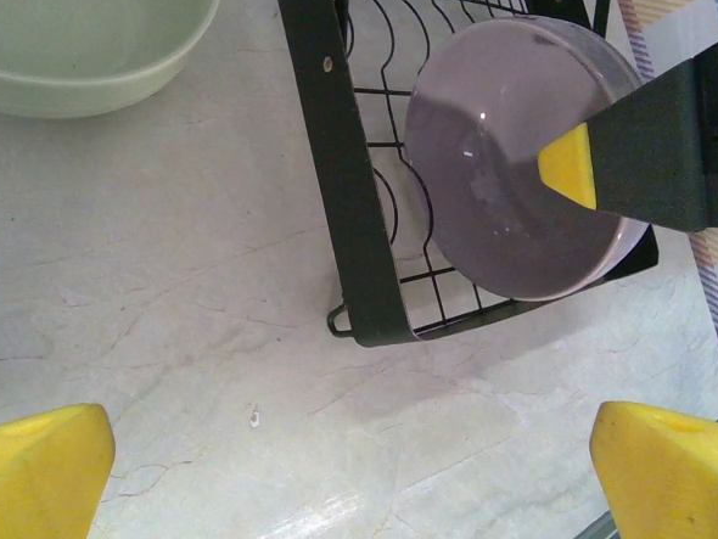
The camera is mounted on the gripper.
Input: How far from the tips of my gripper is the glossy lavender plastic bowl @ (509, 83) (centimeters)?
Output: Around 23.1 cm, I'd say.
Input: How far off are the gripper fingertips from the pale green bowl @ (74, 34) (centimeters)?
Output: The pale green bowl @ (74, 34) is 25.1 cm away.
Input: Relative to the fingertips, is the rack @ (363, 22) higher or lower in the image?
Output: The rack @ (363, 22) is higher in the image.
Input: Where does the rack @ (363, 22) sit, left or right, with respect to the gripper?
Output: Right, that's it.
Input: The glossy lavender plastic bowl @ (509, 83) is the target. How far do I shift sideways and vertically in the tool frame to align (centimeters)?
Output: Aligning the claw with the glossy lavender plastic bowl @ (509, 83) in the gripper frame takes 9.0 cm right and 3.9 cm up.
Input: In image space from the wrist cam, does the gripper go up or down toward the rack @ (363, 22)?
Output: I'd say up.
